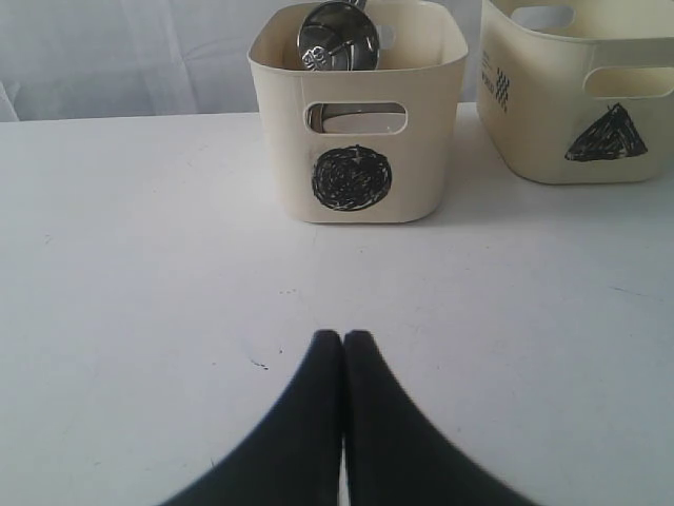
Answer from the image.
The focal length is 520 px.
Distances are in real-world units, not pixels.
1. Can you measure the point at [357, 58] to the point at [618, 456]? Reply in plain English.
Just about 37.2 centimeters.
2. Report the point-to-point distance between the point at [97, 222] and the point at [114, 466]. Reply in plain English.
About 26.8 centimeters, straight-line.
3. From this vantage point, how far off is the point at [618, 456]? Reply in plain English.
Roughly 27.7 centimeters.
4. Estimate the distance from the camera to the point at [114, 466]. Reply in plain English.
About 28.5 centimeters.
